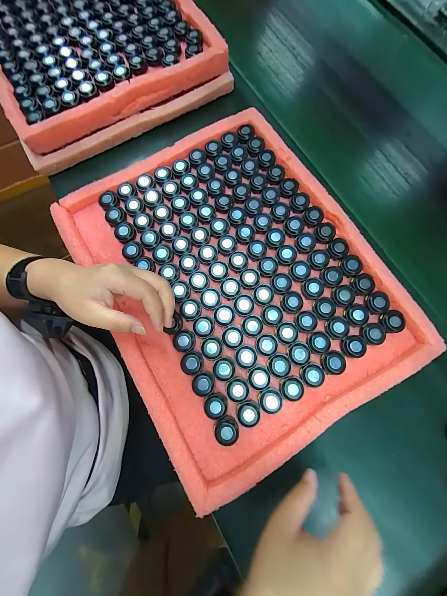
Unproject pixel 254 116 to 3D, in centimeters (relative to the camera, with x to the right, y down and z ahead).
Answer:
(5.2, -29.9, 36.6)

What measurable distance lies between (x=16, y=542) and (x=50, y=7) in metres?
0.787

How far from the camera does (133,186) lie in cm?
35.0

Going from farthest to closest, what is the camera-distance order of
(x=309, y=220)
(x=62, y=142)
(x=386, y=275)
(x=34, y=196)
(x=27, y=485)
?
(x=34, y=196)
(x=62, y=142)
(x=309, y=220)
(x=386, y=275)
(x=27, y=485)

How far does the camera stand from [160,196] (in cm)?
35.0

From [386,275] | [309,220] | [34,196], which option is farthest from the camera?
[34,196]

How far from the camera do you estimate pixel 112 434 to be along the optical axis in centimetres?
34.9

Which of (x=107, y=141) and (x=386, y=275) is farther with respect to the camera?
(x=107, y=141)

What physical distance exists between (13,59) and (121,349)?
537 mm

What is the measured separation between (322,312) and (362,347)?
0.065 m

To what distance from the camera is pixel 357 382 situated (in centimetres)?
28.3

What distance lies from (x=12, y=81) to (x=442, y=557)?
3.022 feet

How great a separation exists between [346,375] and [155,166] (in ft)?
1.370

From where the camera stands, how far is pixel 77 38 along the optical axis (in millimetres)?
396

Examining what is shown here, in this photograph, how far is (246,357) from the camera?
0.931 feet

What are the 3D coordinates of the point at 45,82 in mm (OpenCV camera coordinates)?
(-299, -361, 377)

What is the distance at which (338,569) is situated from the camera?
0.171 meters

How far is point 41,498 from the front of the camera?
0.193 metres

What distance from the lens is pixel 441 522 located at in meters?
0.264

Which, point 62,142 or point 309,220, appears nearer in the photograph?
point 309,220

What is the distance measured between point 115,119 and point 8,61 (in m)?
0.213

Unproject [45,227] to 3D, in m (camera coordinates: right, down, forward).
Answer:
(-0.408, -0.162, 0.515)

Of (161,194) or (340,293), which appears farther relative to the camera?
(161,194)
